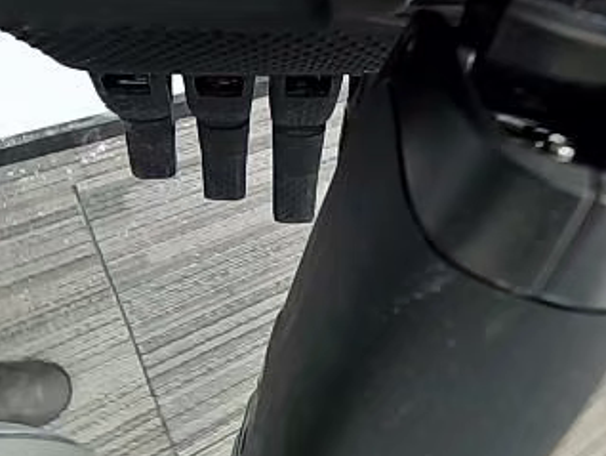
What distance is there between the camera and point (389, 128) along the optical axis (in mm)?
60

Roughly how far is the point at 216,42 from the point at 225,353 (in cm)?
62.0

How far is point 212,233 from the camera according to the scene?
0.670 m

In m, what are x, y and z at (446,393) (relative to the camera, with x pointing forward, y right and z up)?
(0.068, 0.016, -0.018)

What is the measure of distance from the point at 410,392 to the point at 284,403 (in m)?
0.020

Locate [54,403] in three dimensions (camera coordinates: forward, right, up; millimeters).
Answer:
(559, -237, -166)

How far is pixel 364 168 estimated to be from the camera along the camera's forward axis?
2.53 inches

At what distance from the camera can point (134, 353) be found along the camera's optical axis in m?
0.621

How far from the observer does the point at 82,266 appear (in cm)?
59.8

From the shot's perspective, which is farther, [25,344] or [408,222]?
[25,344]

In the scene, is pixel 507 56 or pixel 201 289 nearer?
pixel 507 56

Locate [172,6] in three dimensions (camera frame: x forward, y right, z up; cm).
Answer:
(5.7, -1.3, 2.3)

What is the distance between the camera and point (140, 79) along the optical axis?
0.118 m

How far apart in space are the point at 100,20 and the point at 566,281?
2.14 inches

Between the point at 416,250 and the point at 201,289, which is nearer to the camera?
the point at 416,250

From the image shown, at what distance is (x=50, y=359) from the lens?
57.9 centimetres

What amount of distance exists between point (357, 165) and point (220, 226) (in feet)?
2.033

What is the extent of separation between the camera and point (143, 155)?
6.49 inches

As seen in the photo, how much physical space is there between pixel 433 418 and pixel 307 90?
71mm

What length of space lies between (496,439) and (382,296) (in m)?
0.022

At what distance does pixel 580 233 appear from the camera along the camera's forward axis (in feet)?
0.180
